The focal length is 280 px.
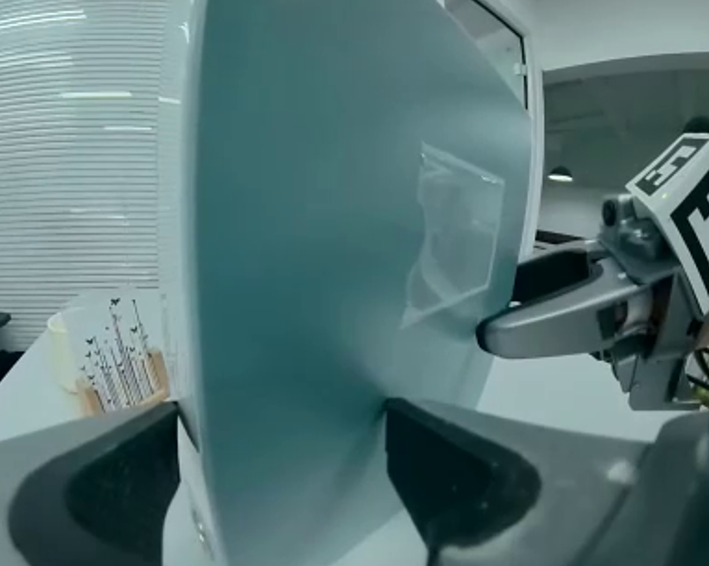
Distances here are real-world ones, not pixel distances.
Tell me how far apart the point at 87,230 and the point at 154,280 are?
0.266m

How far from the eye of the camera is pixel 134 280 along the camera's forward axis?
2.279ft

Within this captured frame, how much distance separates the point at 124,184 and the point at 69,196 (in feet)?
0.599

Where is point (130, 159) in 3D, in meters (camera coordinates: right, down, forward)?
(-0.637, -0.366, 0.596)

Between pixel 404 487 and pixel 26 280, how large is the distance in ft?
3.586

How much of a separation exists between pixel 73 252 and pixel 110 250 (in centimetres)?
12.3

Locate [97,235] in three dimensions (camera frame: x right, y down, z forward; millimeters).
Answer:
(-755, -137, 597)

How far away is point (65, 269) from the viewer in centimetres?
56.1

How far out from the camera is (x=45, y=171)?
0.453 metres

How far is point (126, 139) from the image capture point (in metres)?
0.573

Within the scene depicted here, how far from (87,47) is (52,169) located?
400 millimetres

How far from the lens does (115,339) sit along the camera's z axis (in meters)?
0.219

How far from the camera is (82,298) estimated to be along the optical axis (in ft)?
1.492

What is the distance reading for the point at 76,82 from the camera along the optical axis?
42.9 cm

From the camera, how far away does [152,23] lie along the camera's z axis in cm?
49.4

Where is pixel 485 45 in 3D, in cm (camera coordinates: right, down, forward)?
(95.9, -151.4, 148.1)

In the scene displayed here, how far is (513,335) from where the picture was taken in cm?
15.1
